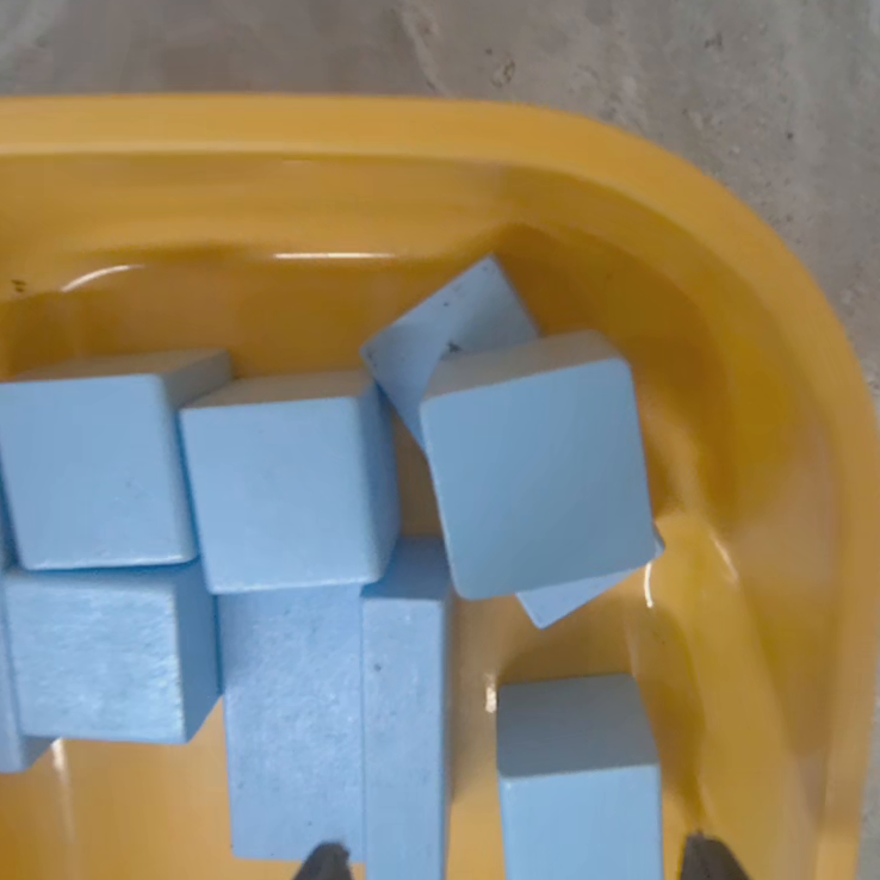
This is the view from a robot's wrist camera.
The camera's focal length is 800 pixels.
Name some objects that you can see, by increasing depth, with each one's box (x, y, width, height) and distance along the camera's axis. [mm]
- light blue block: [422, 333, 235, 266], 113 mm
- light blue block: [180, 371, 219, 223], 131 mm
- light blue block: [4, 562, 215, 182], 139 mm
- light blue block: [361, 255, 178, 186], 139 mm
- light blue block: [519, 535, 146, 93], 151 mm
- light blue block: [217, 585, 149, 278], 154 mm

